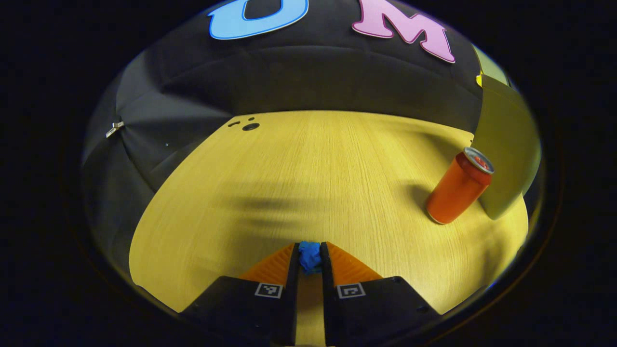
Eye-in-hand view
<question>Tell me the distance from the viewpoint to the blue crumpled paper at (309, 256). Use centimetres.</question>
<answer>Along the camera's viewing axis, the blue crumpled paper at (309, 256) is 11.9 centimetres out.</answer>
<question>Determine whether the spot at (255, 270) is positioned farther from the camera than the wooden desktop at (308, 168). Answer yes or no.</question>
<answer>No</answer>
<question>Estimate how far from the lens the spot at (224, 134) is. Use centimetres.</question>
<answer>Looking through the camera, the spot at (224, 134) is about 40.7 centimetres away.</answer>
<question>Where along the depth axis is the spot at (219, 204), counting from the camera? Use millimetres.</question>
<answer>The spot at (219, 204) is at a depth of 212 millimetres.</answer>
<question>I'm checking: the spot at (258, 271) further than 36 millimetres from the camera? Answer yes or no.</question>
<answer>Yes</answer>
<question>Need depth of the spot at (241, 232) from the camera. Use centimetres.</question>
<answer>The distance from the camera to the spot at (241, 232) is 17.9 centimetres.</answer>
